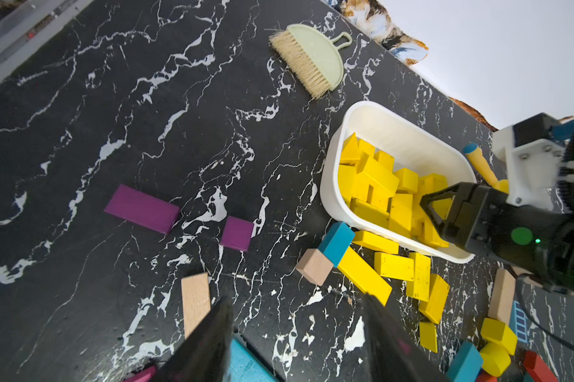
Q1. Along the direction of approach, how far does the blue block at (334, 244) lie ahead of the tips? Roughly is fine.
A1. 15 cm along the approach axis.

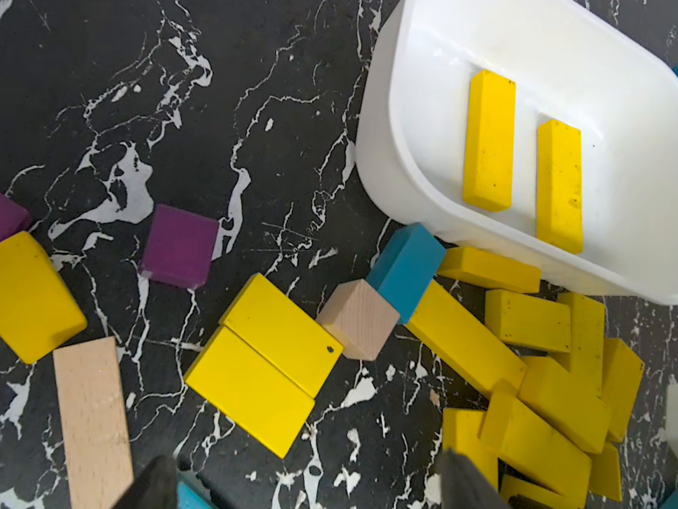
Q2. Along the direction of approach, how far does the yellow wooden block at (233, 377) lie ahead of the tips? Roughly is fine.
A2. 10 cm along the approach axis.

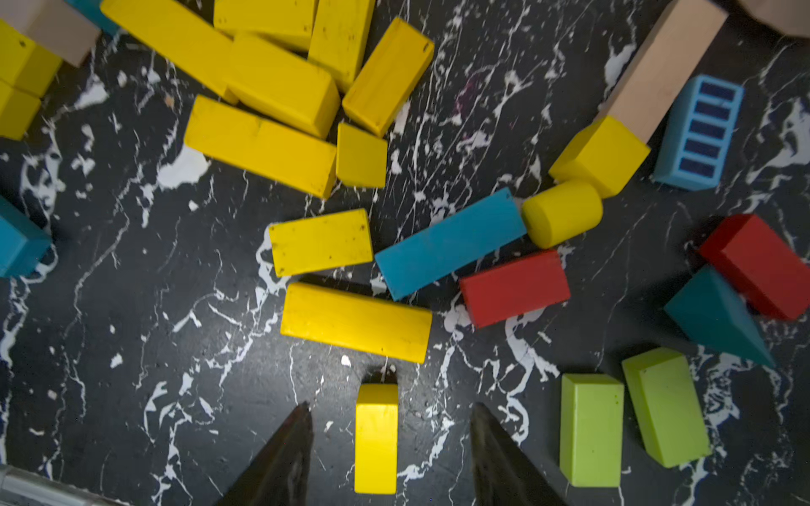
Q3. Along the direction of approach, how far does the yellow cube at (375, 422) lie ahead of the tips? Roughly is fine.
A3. 4 cm along the approach axis.

